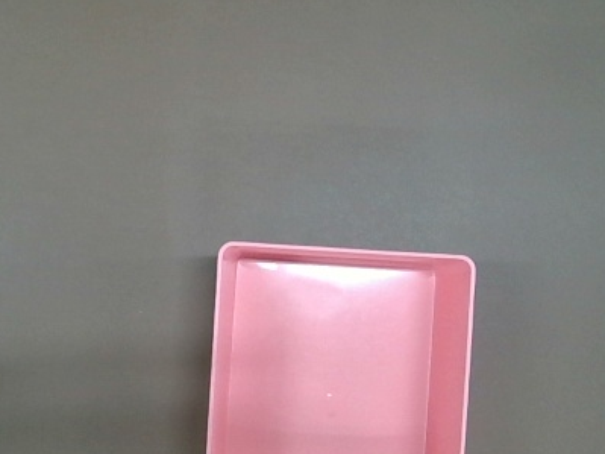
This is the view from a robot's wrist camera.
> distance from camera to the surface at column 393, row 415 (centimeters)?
63.8 cm.
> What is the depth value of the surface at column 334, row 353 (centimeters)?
64.1 cm.
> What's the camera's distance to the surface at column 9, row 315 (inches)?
24.8 in.
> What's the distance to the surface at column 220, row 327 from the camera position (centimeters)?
56.1 cm.
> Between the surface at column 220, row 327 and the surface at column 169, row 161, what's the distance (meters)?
0.202 m.
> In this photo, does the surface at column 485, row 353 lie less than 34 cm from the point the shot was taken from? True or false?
False.
